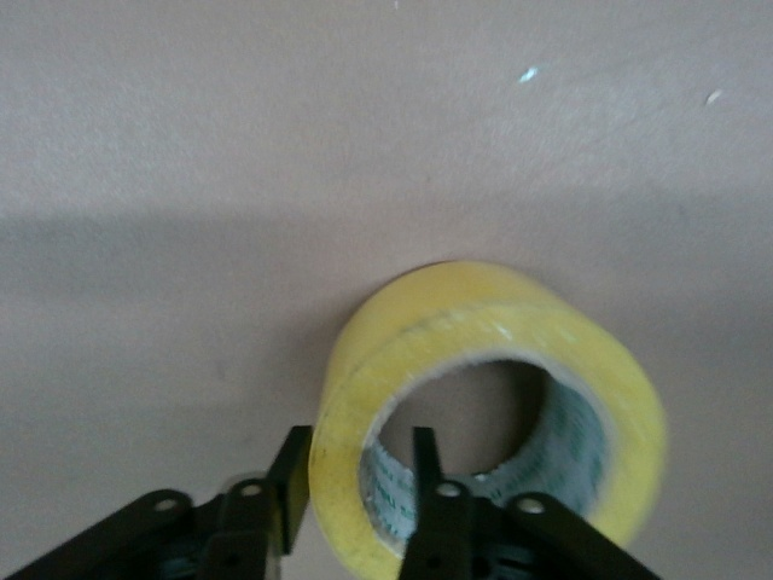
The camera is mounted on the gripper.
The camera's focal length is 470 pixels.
To line the gripper up with the tape, it should move 0.026 m right and 0.060 m up.
